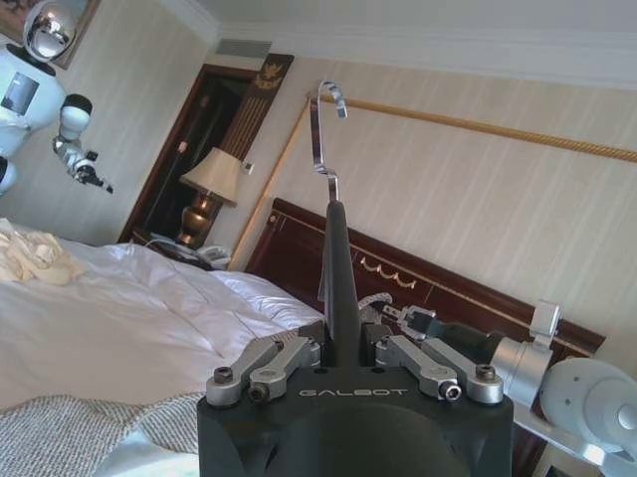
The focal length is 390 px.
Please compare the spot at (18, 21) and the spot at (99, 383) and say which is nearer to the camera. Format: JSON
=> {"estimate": "spot at (99, 383)"}
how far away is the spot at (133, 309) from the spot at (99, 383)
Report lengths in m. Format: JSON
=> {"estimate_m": 0.47}
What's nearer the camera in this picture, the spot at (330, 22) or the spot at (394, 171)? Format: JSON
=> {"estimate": "spot at (394, 171)"}
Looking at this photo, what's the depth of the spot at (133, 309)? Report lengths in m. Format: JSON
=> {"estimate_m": 1.22}
